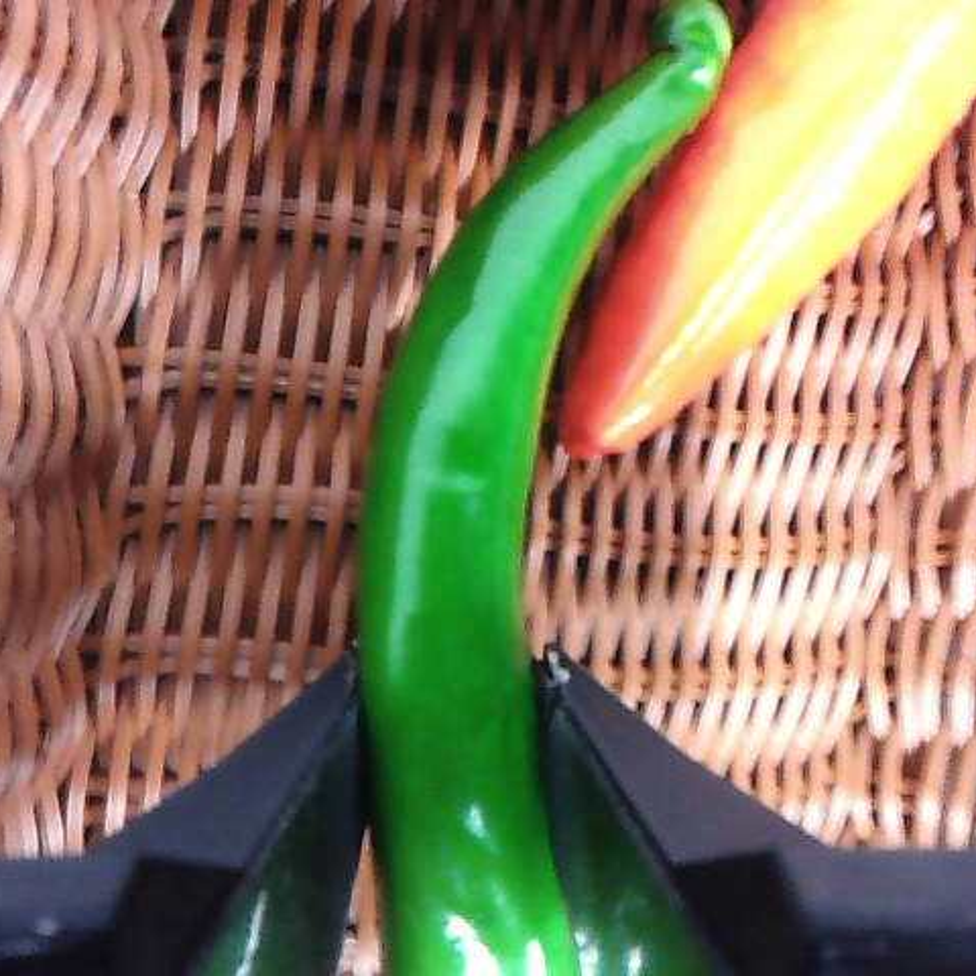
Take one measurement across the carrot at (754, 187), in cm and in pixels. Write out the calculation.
True span ≈ 2.8 cm
Opposite edges: (686, 139), (845, 253)
Span in the image = sqrt((845 - 686)^2 + (253 - 139)^2) = 196 px
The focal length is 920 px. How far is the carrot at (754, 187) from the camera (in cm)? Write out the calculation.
Depth = focal length * true span / span in the image = 920 * 2.8 / 196 = 13.1 cm
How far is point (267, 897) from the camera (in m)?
0.078
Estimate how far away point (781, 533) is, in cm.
16.5
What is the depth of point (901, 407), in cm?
16.7
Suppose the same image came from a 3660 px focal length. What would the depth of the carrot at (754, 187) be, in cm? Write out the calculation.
Depth = focal length * true span / span in the image = 3660 * 2.8 / 196 = 52.3 cm
